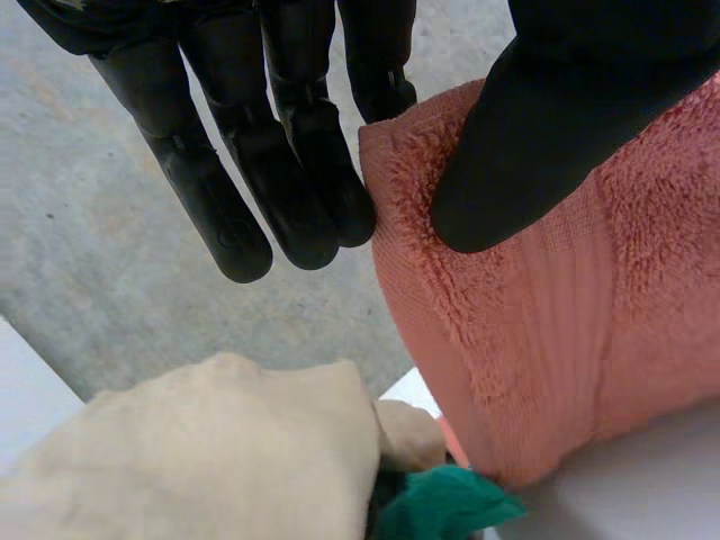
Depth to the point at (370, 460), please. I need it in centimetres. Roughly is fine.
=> About 20cm from the camera.
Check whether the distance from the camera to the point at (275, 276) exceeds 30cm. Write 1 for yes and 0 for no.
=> 1
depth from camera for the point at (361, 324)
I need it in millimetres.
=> The depth is 620mm.
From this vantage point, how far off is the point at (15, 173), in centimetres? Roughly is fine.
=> Around 56cm.
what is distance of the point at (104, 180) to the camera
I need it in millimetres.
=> It's 571mm away.
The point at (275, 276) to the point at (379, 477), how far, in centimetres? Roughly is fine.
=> I'd say 37cm.
